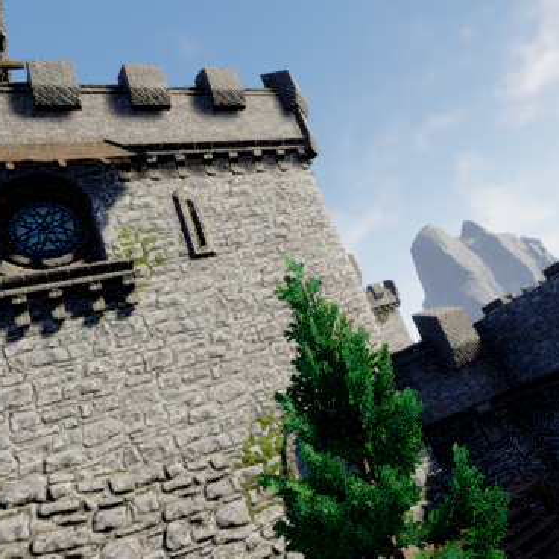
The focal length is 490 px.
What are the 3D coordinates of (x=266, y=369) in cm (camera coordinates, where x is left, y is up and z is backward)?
(33, -274, -1541)

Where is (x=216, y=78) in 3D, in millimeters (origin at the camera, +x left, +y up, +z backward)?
(2435, 7980, -18917)

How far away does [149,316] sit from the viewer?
1498cm

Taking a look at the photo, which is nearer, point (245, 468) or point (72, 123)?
point (245, 468)

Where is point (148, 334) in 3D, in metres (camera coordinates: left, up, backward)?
(3.75, -1.55, -14.74)

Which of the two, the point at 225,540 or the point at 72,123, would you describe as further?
the point at 72,123

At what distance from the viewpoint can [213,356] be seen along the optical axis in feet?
49.4

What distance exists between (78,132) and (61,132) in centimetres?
49

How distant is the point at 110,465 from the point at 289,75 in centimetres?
1598

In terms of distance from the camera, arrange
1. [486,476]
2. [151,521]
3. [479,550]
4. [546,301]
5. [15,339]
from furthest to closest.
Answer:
[486,476] → [546,301] → [15,339] → [151,521] → [479,550]

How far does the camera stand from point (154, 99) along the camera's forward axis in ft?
57.9

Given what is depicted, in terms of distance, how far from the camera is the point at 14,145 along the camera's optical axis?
15469mm

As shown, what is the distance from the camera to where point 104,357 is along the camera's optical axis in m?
14.1

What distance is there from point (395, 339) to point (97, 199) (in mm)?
46037

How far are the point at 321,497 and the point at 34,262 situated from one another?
40.8 ft

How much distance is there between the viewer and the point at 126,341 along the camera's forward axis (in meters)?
14.5

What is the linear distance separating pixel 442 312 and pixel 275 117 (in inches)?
405

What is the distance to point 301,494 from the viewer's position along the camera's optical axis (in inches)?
245

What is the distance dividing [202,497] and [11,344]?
636 cm

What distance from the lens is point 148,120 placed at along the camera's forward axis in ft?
57.7

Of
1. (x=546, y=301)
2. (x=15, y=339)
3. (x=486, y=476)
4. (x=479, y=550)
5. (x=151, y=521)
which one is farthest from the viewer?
(x=486, y=476)

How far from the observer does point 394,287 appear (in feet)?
193
